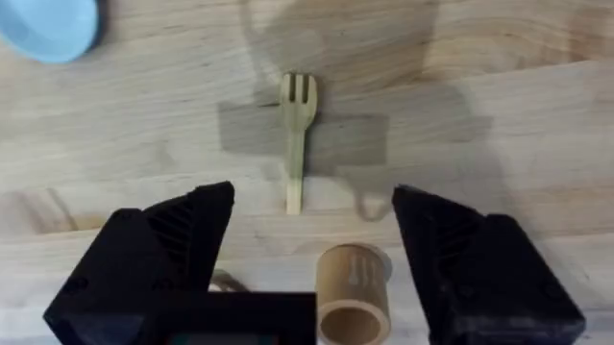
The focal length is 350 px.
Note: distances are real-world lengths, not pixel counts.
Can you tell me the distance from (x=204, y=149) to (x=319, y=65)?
10.8cm

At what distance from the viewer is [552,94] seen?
0.730 feet

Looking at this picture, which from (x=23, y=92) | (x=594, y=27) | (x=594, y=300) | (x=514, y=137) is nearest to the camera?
(x=594, y=27)

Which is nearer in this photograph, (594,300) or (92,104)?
(92,104)

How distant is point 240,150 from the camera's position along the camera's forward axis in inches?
10.40

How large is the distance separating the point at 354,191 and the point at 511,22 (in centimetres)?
15.0

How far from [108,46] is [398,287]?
0.30 meters

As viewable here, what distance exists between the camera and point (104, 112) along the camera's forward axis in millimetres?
260

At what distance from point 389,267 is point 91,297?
0.23 metres

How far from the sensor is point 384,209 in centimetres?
27.7

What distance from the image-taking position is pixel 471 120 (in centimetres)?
23.6

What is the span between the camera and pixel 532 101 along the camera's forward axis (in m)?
0.23

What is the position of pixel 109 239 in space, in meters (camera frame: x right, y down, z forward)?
(-0.084, 0.029, 0.151)

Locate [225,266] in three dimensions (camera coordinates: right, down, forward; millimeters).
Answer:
(-75, 86, 324)

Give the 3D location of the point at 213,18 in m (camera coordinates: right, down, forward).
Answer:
(-0.059, -0.097, 0.221)

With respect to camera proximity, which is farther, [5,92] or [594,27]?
[5,92]

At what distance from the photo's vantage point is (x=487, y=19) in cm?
20.6

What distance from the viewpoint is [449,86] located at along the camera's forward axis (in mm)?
227

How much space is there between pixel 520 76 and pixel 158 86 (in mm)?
240

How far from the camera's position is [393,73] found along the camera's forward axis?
0.742 ft

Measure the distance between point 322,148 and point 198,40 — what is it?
0.11 meters

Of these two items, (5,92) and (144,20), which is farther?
(5,92)

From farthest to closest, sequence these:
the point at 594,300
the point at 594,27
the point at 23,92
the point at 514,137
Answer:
the point at 594,300, the point at 23,92, the point at 514,137, the point at 594,27
